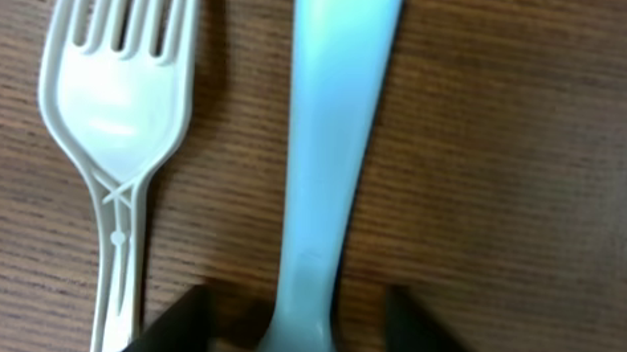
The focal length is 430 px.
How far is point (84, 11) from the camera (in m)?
0.084
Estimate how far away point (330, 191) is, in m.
0.089
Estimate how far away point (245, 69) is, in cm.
9.1
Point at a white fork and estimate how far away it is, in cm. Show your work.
Position in the image: (117, 80)
Edge pixels: (52, 136), (176, 146)
Apparent span = sqrt((176 - 52)**2 + (146 - 136)**2) = 124 px
Actual span ~ 2.4 cm
Depth = focal length * actual span / apparent span = 430 * 2.4 / 124 = 8.3 cm
